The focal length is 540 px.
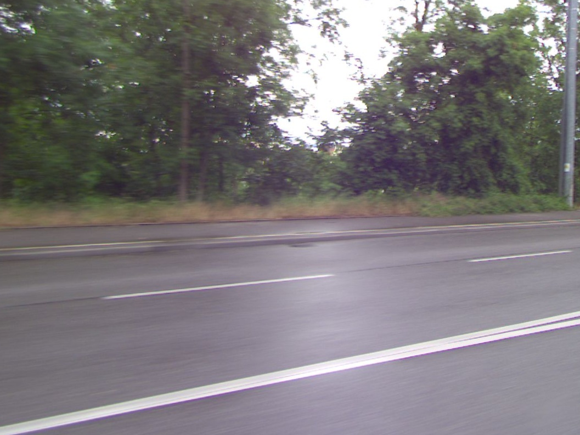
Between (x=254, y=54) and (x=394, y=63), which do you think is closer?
(x=254, y=54)

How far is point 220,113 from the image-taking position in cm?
1494

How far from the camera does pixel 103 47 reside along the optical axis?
12.5m

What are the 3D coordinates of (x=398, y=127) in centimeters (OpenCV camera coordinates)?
(353, -281, 1724)

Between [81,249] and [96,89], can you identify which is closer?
[81,249]

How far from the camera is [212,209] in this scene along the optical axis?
14095 mm

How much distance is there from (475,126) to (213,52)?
999 cm

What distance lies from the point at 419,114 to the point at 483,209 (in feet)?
12.7

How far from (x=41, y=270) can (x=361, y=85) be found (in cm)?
1241

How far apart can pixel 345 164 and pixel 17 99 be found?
10.1m

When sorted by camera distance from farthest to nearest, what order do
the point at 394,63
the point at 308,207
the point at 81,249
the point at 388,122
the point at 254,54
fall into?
the point at 394,63 > the point at 388,122 > the point at 254,54 > the point at 308,207 > the point at 81,249

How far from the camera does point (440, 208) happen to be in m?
17.2

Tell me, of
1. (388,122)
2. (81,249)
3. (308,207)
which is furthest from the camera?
(388,122)

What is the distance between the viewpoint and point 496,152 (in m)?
20.6

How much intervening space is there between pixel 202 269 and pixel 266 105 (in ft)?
31.3

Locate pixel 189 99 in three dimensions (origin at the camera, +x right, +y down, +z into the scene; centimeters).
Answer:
(-257, -297, 1422)

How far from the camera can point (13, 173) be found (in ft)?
49.7

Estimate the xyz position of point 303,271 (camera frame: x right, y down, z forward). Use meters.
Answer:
(0.21, 0.74, 7.84)

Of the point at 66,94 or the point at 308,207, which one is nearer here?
the point at 66,94

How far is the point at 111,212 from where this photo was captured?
503 inches

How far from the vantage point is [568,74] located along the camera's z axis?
67.5ft

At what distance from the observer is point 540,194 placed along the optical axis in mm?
20158

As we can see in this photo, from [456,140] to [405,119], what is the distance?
6.76ft
